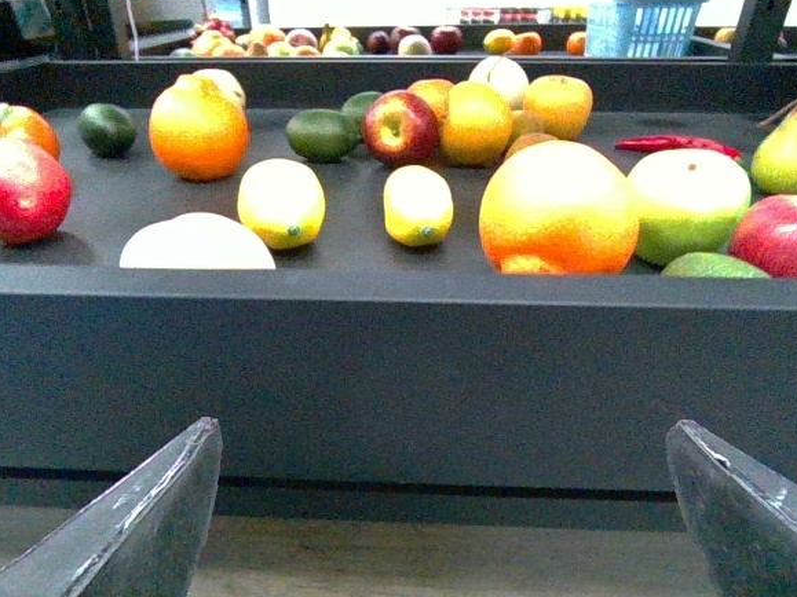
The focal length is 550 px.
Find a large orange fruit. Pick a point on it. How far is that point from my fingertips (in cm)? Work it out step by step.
Where the fingertips would meet: at (437, 440), depth ≈ 10.0 cm
Large orange fruit: at (559, 209), depth ≈ 28.5 cm
Forward = object depth - fingertip depth = 28.5 - 10.0 = 18.5 cm
Right of the fingertips ≈ 7.8 cm
Down from the fingertips ≈ -7.8 cm
Total distance = √(forward² + right² + down²) = √(18.5² + 7.8² + (-7.8)²) = 21.5 cm
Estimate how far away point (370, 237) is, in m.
0.43
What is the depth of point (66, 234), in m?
0.43
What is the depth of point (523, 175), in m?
0.30
